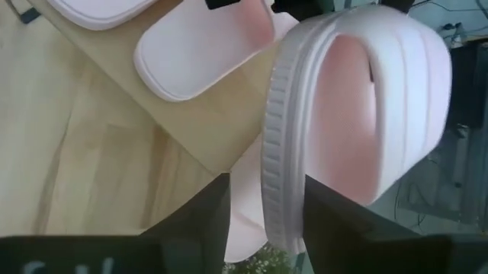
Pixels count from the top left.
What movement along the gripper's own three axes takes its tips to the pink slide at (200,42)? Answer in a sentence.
Relative to the gripper's fingertips, the pink slide at (200,42) is positioned 5.2 cm left, 5.9 cm up and 17.0 cm forward.
